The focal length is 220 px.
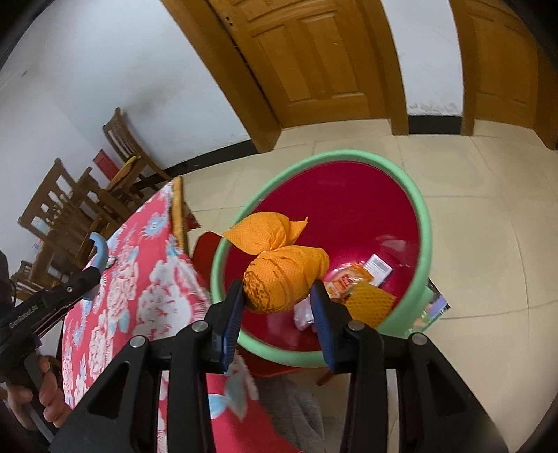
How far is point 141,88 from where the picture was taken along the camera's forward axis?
3.544 ft

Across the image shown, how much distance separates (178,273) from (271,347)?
0.145m

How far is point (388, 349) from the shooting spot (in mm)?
65

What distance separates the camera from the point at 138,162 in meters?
1.461

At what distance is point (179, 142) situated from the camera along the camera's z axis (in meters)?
1.516

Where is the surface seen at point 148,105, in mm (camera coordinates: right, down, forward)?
(-989, -959, 1215)

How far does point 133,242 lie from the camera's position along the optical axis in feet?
1.154

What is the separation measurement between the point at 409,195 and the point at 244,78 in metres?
1.355

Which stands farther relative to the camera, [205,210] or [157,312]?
[205,210]

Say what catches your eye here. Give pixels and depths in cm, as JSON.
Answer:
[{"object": "green-rimmed red basin", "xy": [424, 216], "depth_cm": 15.6}, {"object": "white card", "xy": [378, 267], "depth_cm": 36.9}]

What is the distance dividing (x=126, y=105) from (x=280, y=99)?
1.281m

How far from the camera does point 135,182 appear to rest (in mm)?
1943

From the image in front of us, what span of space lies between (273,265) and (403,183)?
155 millimetres

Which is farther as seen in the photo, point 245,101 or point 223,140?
point 223,140

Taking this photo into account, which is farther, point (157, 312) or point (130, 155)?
point (130, 155)

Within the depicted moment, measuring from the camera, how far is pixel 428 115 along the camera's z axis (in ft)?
2.691

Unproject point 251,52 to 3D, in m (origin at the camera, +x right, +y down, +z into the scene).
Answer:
(-0.163, -1.141, 1.011)

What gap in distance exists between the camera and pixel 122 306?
10.09 inches
